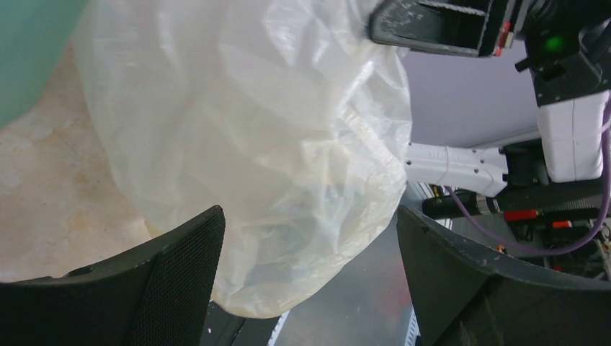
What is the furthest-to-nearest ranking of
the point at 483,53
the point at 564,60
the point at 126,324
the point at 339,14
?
the point at 564,60
the point at 483,53
the point at 339,14
the point at 126,324

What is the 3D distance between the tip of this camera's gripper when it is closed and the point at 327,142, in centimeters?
4.9

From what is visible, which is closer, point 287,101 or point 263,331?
point 287,101

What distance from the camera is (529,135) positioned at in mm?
724

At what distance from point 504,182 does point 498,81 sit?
0.986 feet

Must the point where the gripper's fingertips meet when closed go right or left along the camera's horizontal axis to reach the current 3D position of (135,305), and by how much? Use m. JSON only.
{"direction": "left", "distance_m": 0.042}

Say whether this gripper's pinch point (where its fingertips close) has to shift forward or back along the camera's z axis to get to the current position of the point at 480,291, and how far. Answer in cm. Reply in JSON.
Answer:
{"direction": "back", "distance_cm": 7.4}

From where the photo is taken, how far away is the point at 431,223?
11.8cm

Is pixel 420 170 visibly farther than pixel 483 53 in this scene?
Yes

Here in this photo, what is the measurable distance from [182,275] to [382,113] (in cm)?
14.7

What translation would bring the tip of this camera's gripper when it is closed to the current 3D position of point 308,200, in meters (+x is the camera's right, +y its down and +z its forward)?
(-0.002, -0.003, 0.040)

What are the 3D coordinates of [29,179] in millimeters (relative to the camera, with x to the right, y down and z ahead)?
(-282, 7, 308)

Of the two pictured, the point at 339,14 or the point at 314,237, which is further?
the point at 314,237

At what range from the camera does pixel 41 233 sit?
1.004 ft

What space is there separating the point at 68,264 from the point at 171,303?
12.16 inches

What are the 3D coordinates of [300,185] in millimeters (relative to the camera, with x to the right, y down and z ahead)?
(-6, 7, 185)

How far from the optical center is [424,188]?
3.038 ft

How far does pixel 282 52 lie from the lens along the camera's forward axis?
162 mm

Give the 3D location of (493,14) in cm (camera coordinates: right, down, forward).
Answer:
(10.9, -9.4, 18.3)

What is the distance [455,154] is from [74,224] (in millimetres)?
514

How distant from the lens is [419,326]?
11.8 cm

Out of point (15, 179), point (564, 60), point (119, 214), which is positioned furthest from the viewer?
point (119, 214)

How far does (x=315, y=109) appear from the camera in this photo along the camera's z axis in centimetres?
17.1

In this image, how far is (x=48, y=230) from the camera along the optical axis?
0.31 meters

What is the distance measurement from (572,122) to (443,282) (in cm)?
35.0

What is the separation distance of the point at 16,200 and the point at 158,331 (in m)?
0.32

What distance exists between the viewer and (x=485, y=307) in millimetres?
72
